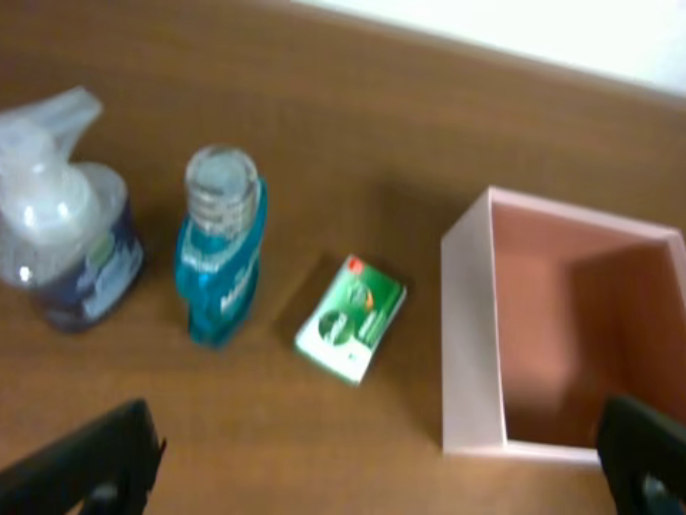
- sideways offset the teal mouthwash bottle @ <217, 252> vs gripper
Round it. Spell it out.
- Eight centimetres left.
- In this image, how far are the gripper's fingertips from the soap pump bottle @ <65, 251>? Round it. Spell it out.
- Twenty-three centimetres.
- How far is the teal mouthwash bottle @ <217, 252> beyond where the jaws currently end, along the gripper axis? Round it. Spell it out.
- Fourteen centimetres.
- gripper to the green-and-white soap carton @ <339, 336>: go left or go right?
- Left.
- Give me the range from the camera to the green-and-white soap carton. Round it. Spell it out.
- Thirty-five centimetres.
